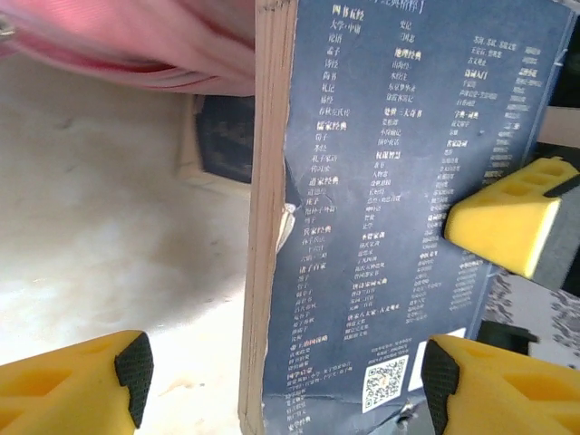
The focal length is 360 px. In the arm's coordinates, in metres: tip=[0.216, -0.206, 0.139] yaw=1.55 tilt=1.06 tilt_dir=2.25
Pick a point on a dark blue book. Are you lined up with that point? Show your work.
Dark blue book: pixel (397, 106)
Where the gripper would land, going straight down: (72, 312)
Gap right in the image ≈ 0.028 m
Gap up in the image ≈ 0.074 m
Image right, in the arm's axes = (cos(yaw), sin(yaw)) = (cos(1.55), sin(1.55)) = (0.021, 1.000)
Image up, in the arm's axes = (-sin(yaw), cos(yaw)) = (-1.000, 0.021)
Move = gap right × image right + gap up × image up = 0.028 × (0.021, 1.000) + 0.074 × (-1.000, 0.021) = (-0.073, 0.030) m
New position = tip + move = (0.216, -0.206) + (-0.073, 0.030) = (0.143, -0.176) m
Distance to move = √((-0.073)² + 0.030²) = 0.079 m
Lined up (within 0.02 m)? 0.079 ≥ 0.02, so no
